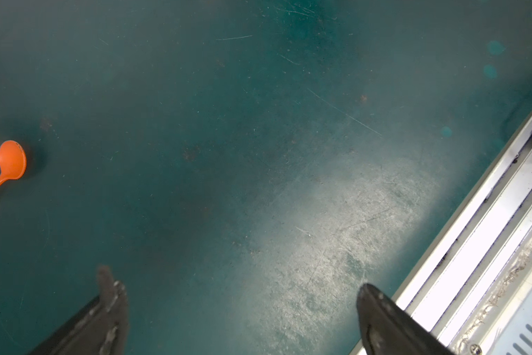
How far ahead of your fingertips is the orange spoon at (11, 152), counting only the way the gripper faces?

7.2 in

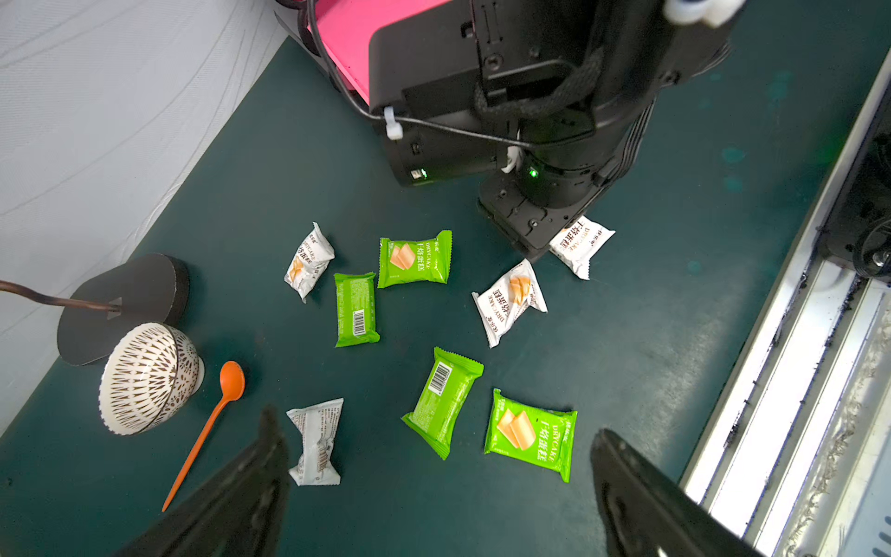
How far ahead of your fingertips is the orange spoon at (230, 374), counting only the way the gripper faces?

8.2 in

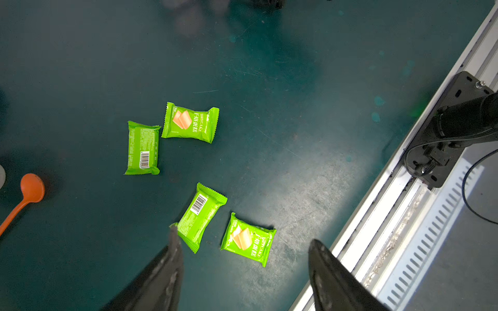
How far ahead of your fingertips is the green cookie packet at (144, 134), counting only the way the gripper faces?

7.6 in

